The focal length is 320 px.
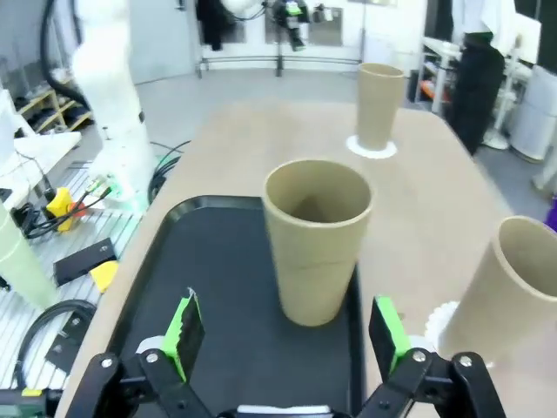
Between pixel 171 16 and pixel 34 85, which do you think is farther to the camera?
pixel 171 16

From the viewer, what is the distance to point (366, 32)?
3201mm

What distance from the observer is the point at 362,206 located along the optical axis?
0.25 metres

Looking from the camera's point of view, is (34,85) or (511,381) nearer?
(511,381)

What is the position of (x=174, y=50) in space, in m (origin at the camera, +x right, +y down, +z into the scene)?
(-1.364, -2.107, 3.424)

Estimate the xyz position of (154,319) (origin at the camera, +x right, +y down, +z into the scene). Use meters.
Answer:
(-0.144, 0.113, 0.321)

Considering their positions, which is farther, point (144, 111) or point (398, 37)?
point (398, 37)

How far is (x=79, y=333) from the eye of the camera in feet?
1.41

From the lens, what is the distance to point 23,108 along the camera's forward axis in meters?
1.89

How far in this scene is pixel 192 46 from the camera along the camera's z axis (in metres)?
3.40

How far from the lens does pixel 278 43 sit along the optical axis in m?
3.47

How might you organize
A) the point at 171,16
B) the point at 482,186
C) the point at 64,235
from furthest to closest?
the point at 171,16 → the point at 64,235 → the point at 482,186

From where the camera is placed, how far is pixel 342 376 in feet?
0.89

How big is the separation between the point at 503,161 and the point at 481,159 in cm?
24.6

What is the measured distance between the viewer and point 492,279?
192mm

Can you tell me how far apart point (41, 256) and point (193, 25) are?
3.63m

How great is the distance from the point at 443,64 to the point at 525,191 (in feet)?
4.10

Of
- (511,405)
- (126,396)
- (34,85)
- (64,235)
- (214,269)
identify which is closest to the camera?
(126,396)

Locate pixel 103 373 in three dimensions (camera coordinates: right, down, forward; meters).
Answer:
(-0.056, 0.048, 0.078)

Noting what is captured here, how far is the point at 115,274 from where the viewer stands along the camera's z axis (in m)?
0.37

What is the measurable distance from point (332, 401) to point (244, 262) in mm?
195

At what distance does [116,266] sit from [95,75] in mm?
366

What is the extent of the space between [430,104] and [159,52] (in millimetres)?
3257
